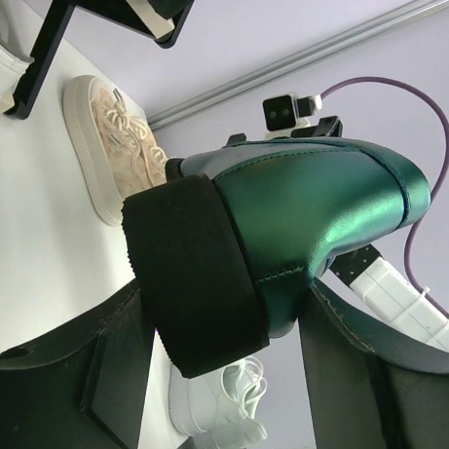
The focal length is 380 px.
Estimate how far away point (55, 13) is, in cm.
44.4
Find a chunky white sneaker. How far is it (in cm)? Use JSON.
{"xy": [222, 397], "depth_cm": 57.2}
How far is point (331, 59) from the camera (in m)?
0.879
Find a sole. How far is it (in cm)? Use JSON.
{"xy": [203, 306], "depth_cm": 11.1}
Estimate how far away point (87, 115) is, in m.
0.572
